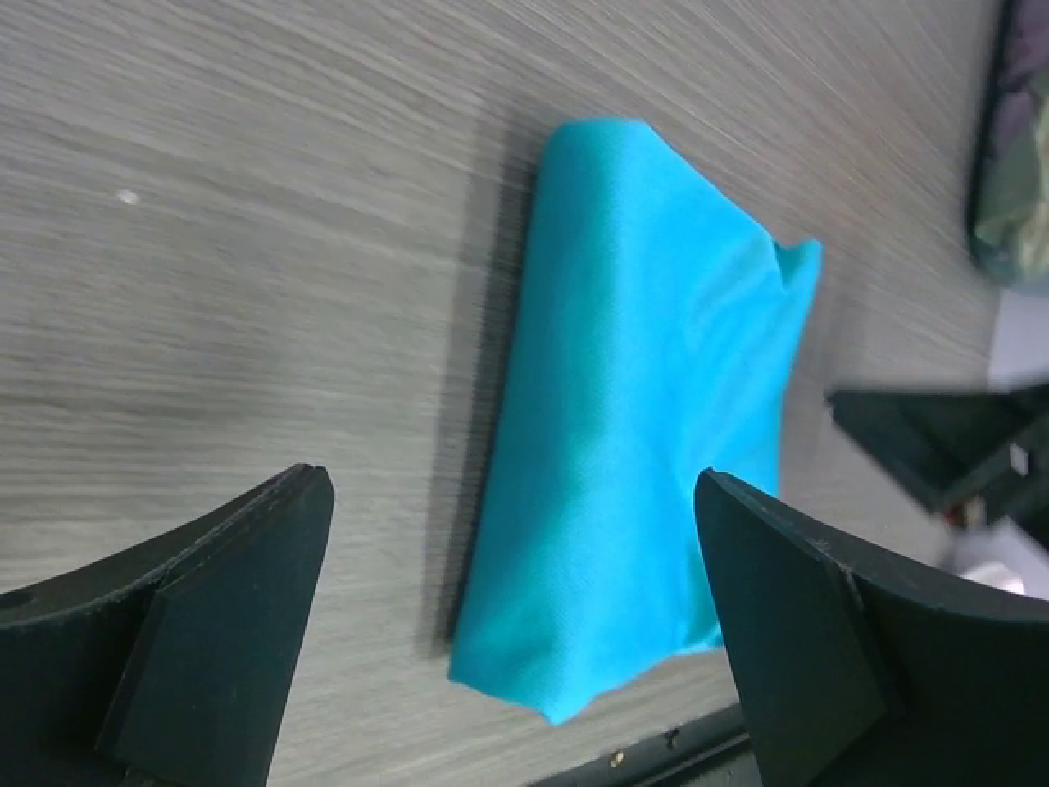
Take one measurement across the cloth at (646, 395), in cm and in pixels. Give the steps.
True size ≈ 20.4 cm
Edge pixels: (592, 697), (689, 164)
Apparent size = √((689 − 592)² + (697 − 164)²) = 542 px
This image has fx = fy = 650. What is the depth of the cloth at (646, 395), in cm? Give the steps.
Depth = focal length × true size ÷ apparent size = 650 × 20.4 ÷ 542 = 24.5 cm
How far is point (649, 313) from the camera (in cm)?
23.5
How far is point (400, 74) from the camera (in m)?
0.214
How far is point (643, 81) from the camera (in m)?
0.291
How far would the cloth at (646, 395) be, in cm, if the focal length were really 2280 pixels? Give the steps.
Depth = focal length × true size ÷ apparent size = 2280 × 20.4 ÷ 542 = 85.8 cm
